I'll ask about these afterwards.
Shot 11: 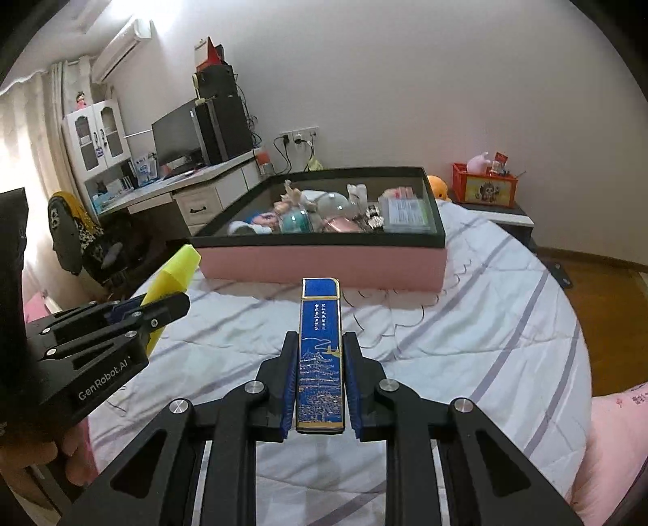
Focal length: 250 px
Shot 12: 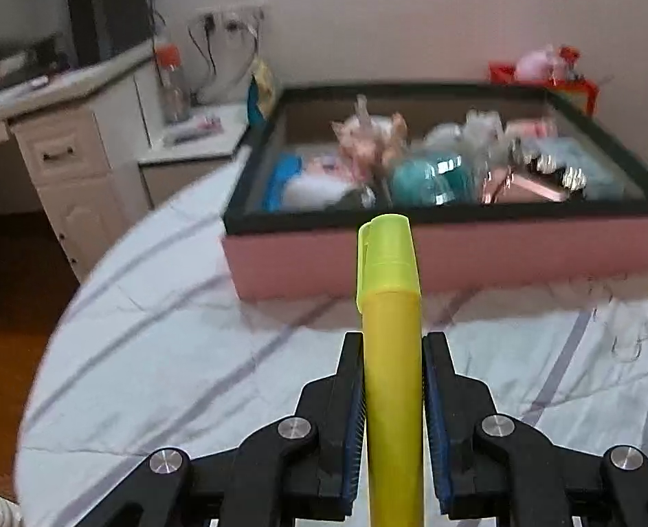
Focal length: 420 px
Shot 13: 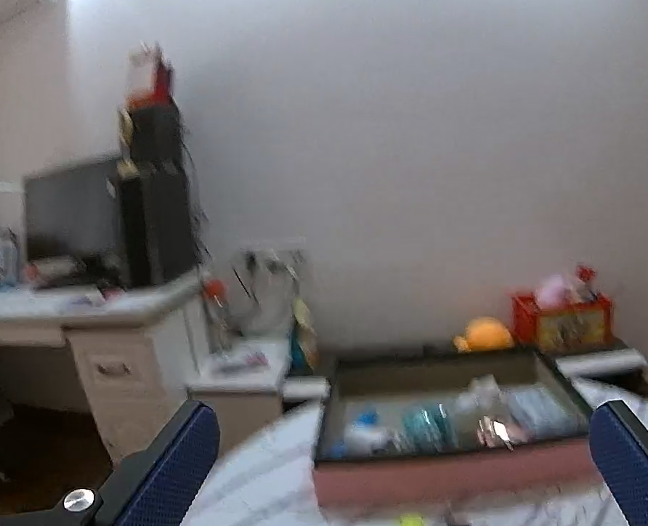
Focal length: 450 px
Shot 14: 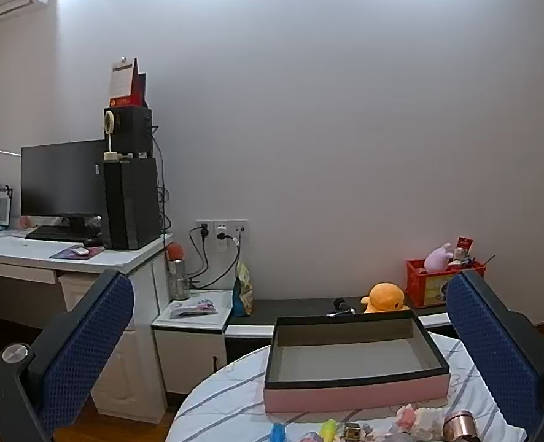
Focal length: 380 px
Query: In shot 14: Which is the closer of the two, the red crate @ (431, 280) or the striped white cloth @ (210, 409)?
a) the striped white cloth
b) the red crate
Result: a)
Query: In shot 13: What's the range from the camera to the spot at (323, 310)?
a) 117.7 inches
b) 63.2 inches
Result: b)
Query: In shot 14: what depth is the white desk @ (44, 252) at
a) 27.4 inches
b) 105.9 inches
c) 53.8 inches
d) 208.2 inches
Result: c)
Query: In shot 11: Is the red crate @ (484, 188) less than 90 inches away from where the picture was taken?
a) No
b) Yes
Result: b)
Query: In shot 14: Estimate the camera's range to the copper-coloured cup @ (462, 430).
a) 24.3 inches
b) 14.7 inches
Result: b)
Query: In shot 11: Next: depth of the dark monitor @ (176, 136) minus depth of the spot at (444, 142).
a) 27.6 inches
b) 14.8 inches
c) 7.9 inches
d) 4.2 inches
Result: c)
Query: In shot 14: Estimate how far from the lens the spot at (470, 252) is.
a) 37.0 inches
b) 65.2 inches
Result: b)
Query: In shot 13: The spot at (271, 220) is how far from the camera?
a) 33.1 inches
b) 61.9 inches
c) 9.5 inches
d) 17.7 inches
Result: b)
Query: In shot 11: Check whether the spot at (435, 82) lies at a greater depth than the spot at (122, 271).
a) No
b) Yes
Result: a)
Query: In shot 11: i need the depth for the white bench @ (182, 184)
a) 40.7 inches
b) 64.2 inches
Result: a)
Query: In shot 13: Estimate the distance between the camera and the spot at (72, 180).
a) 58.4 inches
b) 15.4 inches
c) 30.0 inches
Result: a)
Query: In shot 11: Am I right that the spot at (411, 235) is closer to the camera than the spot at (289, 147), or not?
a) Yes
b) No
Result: a)
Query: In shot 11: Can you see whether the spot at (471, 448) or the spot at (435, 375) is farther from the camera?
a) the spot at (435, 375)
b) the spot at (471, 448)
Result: a)
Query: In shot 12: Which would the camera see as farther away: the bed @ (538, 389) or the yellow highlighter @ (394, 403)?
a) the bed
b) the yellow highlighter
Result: a)
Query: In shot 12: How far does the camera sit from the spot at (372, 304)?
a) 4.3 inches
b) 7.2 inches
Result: a)
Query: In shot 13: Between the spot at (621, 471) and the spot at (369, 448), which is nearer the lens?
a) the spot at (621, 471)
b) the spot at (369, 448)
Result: a)
